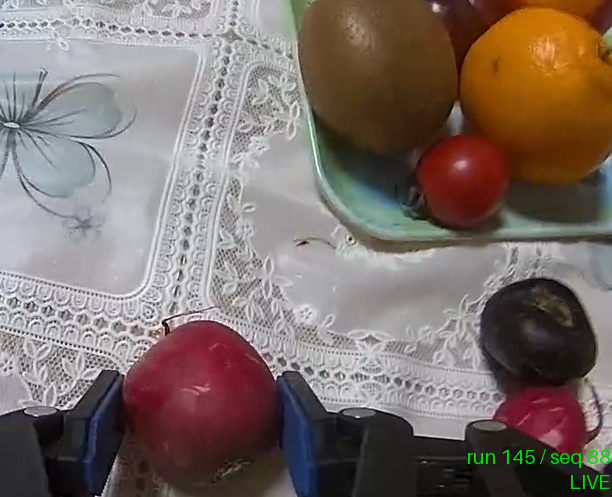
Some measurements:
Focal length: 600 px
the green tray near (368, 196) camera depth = 21.5 cm.
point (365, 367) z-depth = 19.1 cm.
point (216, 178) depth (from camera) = 19.8 cm.
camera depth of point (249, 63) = 22.0 cm.
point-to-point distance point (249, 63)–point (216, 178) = 5.3 cm.
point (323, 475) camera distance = 10.4 cm.
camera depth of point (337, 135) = 21.6 cm.
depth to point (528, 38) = 19.6 cm.
